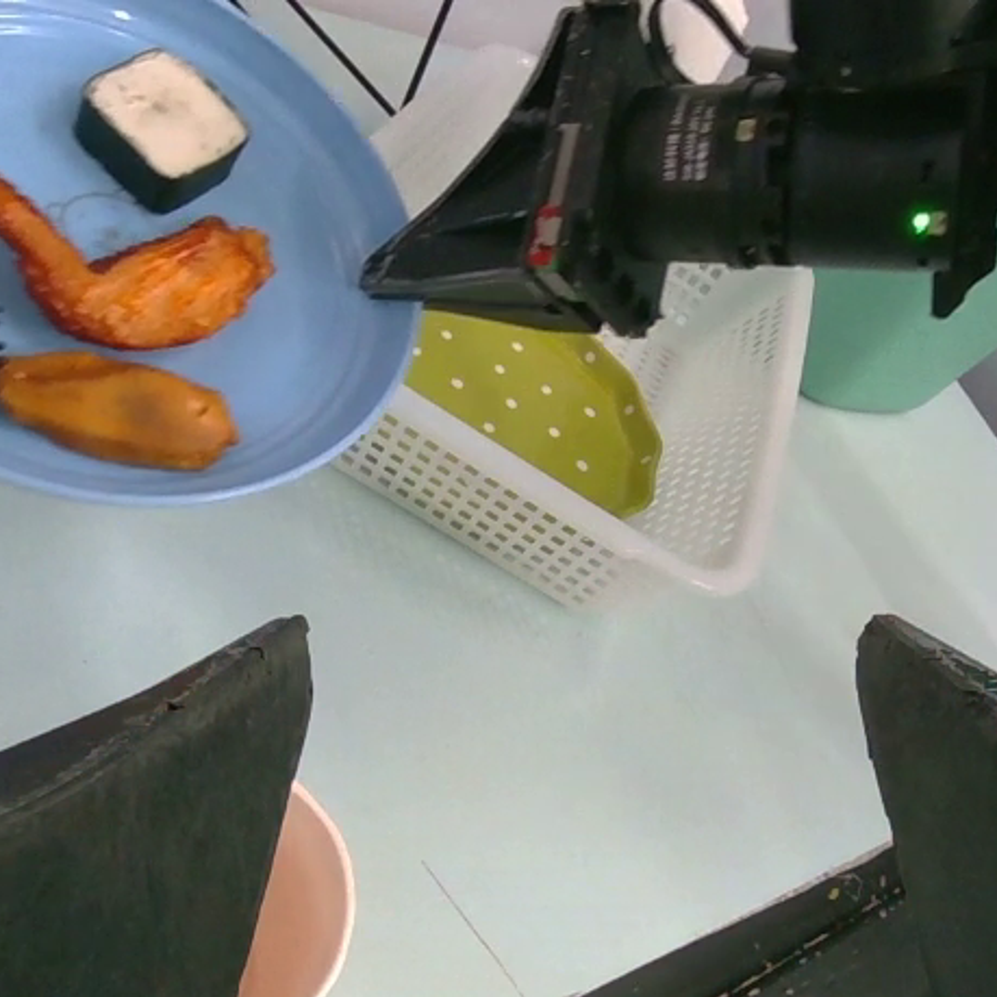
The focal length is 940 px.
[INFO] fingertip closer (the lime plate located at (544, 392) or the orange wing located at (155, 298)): the orange wing
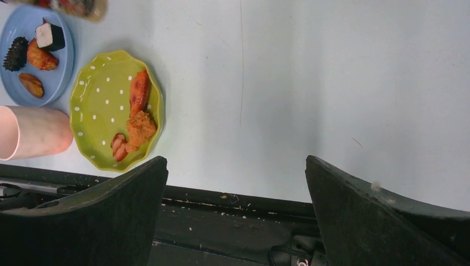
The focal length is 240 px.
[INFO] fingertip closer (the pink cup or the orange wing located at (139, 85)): the orange wing
